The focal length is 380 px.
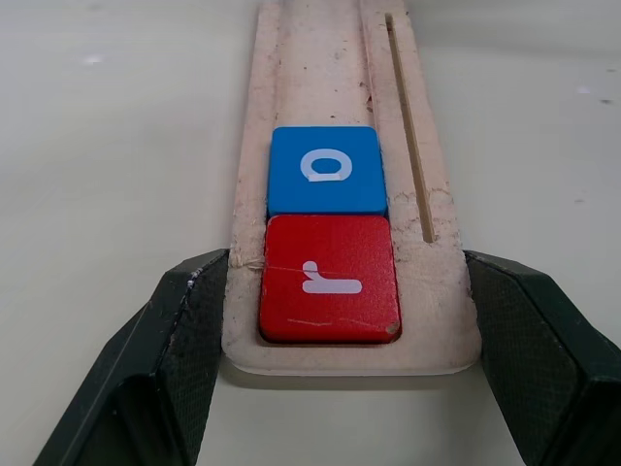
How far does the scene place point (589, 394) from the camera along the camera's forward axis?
0.187 ft

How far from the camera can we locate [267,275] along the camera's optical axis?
90 millimetres

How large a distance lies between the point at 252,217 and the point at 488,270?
5.9 cm

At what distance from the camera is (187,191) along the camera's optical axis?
0.114 meters

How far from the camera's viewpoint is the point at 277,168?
0.343 ft

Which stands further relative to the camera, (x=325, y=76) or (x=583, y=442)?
(x=325, y=76)

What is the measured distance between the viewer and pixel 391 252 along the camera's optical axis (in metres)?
0.093

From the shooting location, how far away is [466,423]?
80mm

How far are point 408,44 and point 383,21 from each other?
0.054ft

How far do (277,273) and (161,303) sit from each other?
0.095 feet

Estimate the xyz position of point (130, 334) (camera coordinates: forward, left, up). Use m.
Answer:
(0.064, 0.030, -0.017)

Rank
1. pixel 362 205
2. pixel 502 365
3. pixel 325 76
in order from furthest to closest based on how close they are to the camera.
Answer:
pixel 325 76, pixel 362 205, pixel 502 365

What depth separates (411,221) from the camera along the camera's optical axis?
0.331ft

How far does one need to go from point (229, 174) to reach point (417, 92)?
67 mm

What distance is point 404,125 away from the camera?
0.118 meters

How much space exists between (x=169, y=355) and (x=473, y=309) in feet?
0.224

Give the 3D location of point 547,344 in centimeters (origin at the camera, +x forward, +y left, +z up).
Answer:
(6.5, -4.1, -1.9)

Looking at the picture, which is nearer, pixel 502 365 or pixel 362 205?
pixel 502 365

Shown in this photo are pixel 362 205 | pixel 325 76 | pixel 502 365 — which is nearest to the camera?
pixel 502 365

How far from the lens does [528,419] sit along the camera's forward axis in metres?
0.069

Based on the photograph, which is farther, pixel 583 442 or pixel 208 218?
pixel 208 218

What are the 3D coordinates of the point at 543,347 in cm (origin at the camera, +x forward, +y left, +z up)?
(6.5, -4.1, -1.9)

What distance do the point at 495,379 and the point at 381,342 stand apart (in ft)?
0.083
